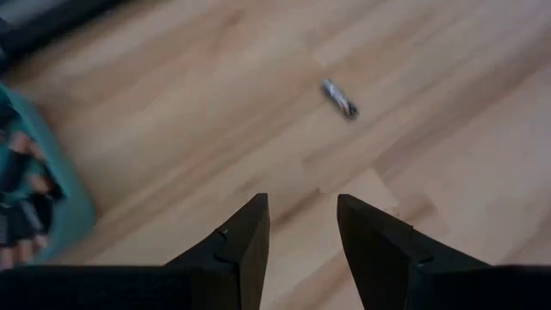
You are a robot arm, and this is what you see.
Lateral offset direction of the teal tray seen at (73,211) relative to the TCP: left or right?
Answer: Left
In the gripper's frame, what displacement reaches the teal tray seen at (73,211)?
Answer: 15.5 cm to the left, 4.8 cm down, 7.5 cm forward
